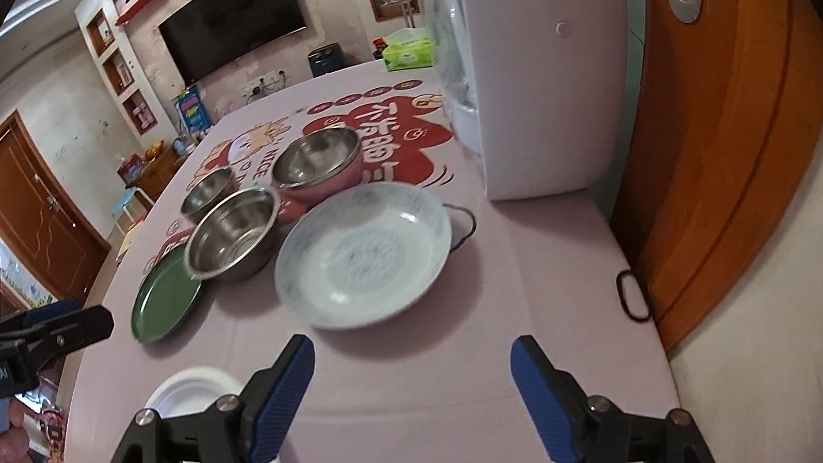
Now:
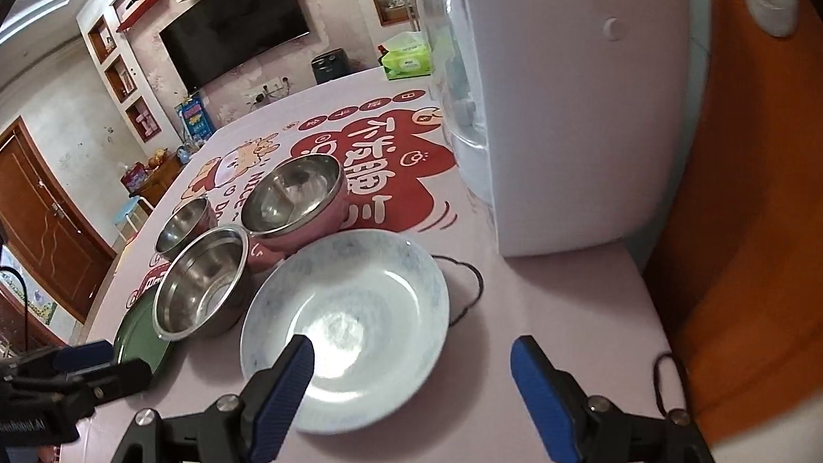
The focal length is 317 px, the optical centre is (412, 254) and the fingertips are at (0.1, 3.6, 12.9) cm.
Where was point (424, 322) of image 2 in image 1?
[430, 248]
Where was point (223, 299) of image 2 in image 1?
[254, 244]
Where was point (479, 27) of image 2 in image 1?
[473, 29]
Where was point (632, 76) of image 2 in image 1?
[584, 62]
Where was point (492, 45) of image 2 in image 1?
[481, 42]
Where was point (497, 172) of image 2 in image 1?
[485, 138]
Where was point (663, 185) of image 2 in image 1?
[615, 143]
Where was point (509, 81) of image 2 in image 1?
[492, 68]
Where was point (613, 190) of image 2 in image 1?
[574, 145]
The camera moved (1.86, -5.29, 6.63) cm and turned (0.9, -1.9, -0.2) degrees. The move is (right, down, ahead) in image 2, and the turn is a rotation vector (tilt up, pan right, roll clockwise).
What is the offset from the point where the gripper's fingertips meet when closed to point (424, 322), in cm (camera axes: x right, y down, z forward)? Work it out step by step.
Same point in image 1: (430, 248)
Lens distortion: small
With the camera's turn undone = (430, 248) rotated by (-0.9, 1.9, 0.2) degrees = (441, 253)
Disparity in y = 253 - 322 = -69 px
Pixels from centre = 253 - 254 = -1 px
Depth = (focal length × move down - pixels from centre × move ahead) / disparity = (317 × (-5.29) - (-1) × 6.63) / (-69) = (-1676.93 - (-6.63)) / (-69) = -1670.3 / (-69) = 24.2 cm
Right of the camera = (x - centre x) × depth / focal length = (424 - 412) × 24.2 / 317 = 0.9 cm
Down from the camera = (y - centre y) × depth / focal length = (322 - 254) × 24.2 / 317 = 5.2 cm
From the fingertips = (right, down, depth) - fingertips = (0.9, 5.2, 24.2) - (0.1, 3.6, 12.9) = (0.8, 1.6, 11.3) cm
Is that point where the fingertips would close? no
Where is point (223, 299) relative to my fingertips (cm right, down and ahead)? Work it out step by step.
Same point in image 1: (254, 244)
Lens distortion: too large to triangulate
Depth by eye ≈ 24.9 cm
Right of the camera ≈ -17.2 cm
Down from the camera ≈ 4.0 cm
From the fingertips = (right, down, depth) - fingertips = (-17.2, 4.0, 24.9) - (0.1, 3.6, 12.9) = (-17.3, 0.4, 12.0) cm
Is that point where the fingertips would close? no
